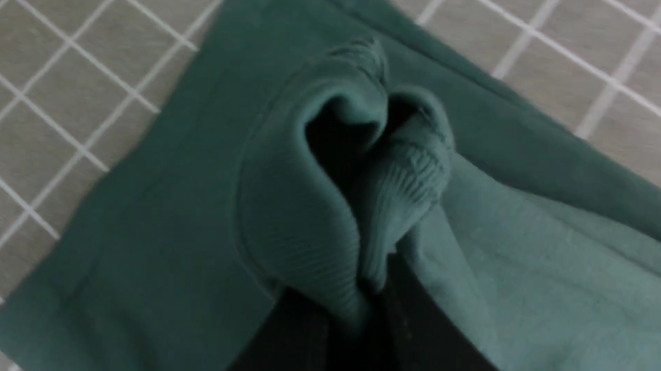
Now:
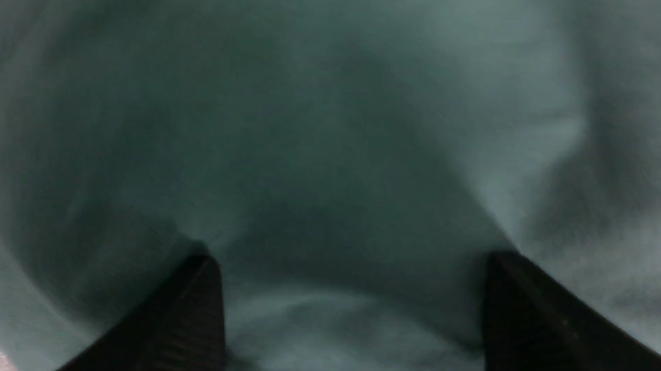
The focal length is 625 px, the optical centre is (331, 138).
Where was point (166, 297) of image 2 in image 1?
on the gripper
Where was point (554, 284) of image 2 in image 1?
on the gripper
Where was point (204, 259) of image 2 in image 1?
on the gripper
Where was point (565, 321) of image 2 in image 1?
on the gripper
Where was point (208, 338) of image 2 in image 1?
on the gripper
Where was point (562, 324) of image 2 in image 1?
on the gripper
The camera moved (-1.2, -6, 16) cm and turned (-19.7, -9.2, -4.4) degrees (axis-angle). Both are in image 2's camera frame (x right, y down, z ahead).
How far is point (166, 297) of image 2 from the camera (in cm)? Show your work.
Same point in image 1: it moves with the camera, so can't triangulate
Estimated depth: about 9.7 cm
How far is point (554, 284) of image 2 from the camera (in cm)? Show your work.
Same point in image 1: it moves with the camera, so can't triangulate
Estimated depth: about 10.0 cm
